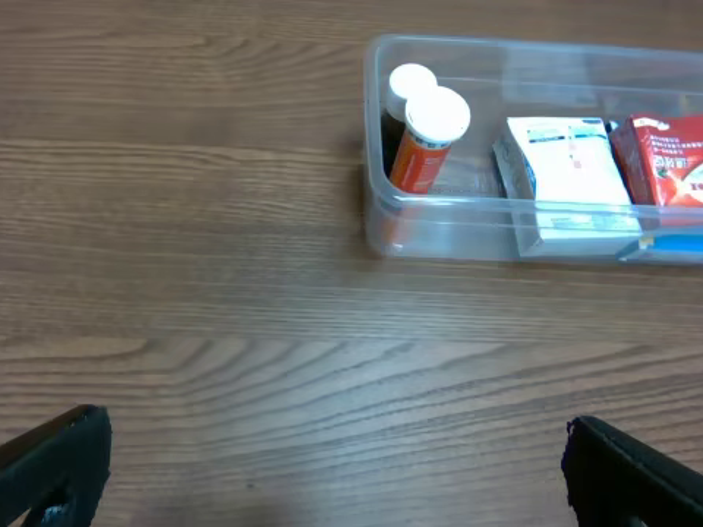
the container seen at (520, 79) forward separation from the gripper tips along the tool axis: 0.306 meters.
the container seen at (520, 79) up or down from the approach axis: Up.
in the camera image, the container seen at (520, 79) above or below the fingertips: Above.
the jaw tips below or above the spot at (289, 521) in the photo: Above.
